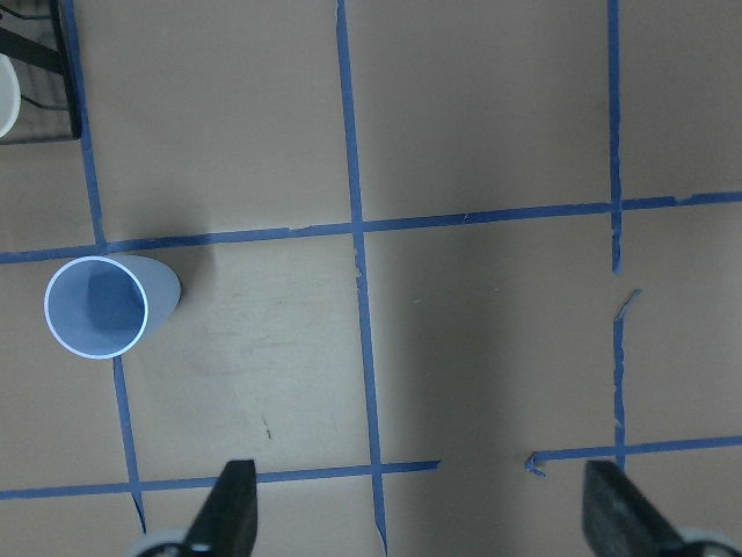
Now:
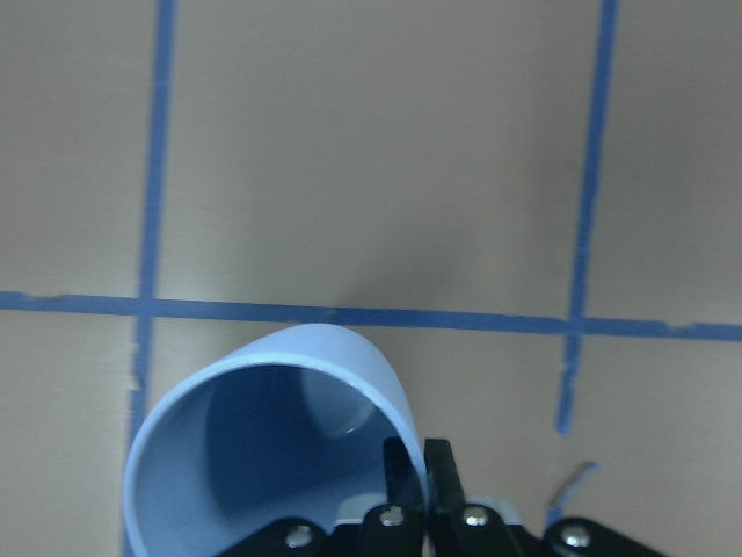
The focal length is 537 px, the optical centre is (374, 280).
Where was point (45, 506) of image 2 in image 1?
[314, 351]
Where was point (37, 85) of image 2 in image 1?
[280, 105]
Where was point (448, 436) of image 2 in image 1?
[547, 285]
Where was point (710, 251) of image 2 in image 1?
[699, 147]
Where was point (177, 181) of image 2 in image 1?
[367, 150]
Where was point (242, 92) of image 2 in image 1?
[399, 91]
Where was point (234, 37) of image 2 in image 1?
[391, 59]
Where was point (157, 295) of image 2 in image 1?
[363, 219]
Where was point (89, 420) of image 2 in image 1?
[333, 298]
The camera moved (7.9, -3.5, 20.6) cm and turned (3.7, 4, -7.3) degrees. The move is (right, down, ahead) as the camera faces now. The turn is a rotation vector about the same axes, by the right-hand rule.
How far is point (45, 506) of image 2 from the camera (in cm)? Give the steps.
Match in image 1: (314, 351)
Lens distortion: small
Corrected for the turn = (314, 351) rotated by (-3.7, -4, 7.3) degrees = (264, 377)
Parallax in x = 264 − 45 = 219 px
Pixels from centre = 264 − 374 = -110 px
Depth = (focal length × move right − pixels from centre × move ahead) ÷ parallax = (537 × 7.9 − (-110) × 20.6) ÷ 219 = (4242.3 − (-2266)) ÷ 219 = 6508.3 ÷ 219 = 29.7 cm
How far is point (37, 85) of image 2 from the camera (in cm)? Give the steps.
Match in image 1: (280, 105)
Lens distortion: small
Corrected for the turn = (280, 105) rotated by (-3.7, -4, 7.3) degrees = (264, 128)
Parallax in x = 264 − 37 = 227 px
Pixels from centre = 264 − 374 = -110 px
Depth = (focal length × move right − pixels from centre × move ahead) ÷ parallax = (537 × 7.9 − (-110) × 20.6) ÷ 227 = (4242.3 − (-2266)) ÷ 227 = 6508.3 ÷ 227 = 28.7 cm
